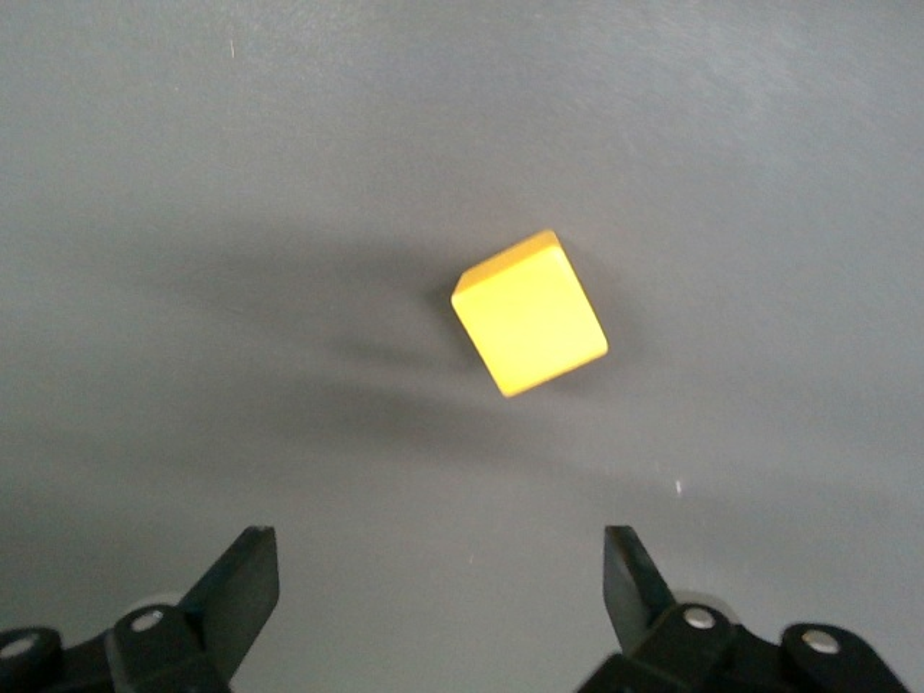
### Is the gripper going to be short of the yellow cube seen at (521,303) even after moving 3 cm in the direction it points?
Yes.

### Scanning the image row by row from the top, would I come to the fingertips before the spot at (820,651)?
Yes.

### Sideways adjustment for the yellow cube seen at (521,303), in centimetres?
3 cm right.

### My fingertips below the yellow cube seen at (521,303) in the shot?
Yes.

